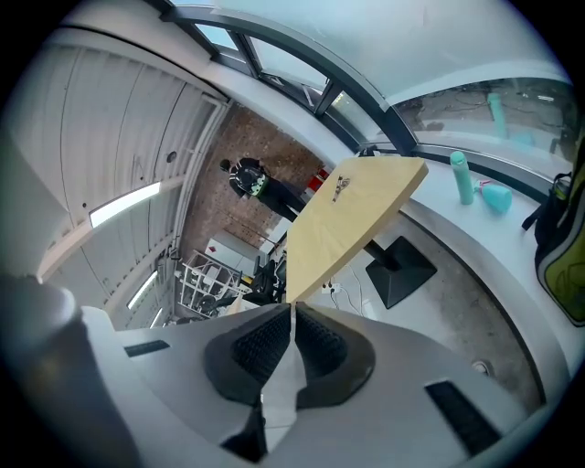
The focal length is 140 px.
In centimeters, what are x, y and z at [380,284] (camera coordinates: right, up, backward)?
(68.2, -39.2, -94.4)

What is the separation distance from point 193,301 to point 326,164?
6.163m

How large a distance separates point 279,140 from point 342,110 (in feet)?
5.488

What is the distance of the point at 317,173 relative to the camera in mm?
2918

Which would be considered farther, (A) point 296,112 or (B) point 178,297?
(B) point 178,297

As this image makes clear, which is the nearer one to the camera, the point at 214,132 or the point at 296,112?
the point at 296,112

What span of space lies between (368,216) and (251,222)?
3409 mm

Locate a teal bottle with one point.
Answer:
[461, 178]

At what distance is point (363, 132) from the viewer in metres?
1.398

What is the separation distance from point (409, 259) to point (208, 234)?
14.375ft

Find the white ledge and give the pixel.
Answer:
[512,209]

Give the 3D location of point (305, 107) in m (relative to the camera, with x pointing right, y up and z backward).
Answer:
(0.148, 1.547, -1.320)

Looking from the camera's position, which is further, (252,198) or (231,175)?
(252,198)

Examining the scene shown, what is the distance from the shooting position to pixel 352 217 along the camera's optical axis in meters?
0.446

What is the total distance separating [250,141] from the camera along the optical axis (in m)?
2.551

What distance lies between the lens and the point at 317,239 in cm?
57.8

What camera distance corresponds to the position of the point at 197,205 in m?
3.217

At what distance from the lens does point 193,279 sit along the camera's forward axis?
3834 mm

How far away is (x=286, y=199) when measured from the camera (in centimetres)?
218.7
